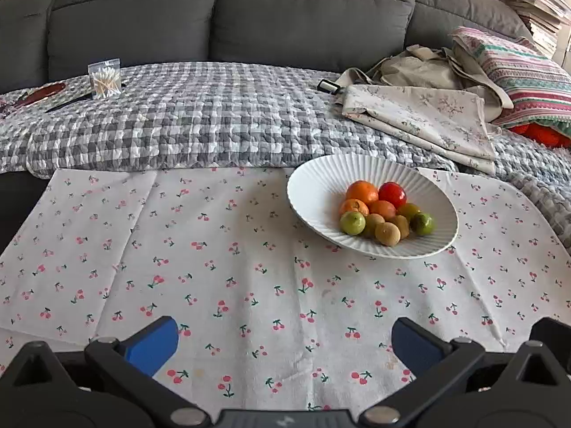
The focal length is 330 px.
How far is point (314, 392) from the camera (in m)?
0.247
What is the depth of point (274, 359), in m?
0.268
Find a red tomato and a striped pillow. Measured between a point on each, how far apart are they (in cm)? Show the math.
Red tomato: at (393, 195), depth ≈ 40.4 cm
Striped pillow: at (532, 77), depth ≈ 55.7 cm
Difference in the image plane ≈ 57.5 cm
Depth difference = 55.7 - 40.4 = 15.3 cm
Total distance = √(difference in the image plane² + depth difference²) = √(57.5² + 15.3²) = 59.5 cm
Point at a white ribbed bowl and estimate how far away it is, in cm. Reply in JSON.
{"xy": [315, 184], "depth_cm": 43.0}
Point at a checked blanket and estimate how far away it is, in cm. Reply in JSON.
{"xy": [200, 122], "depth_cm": 48.7}
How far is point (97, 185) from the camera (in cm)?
44.5
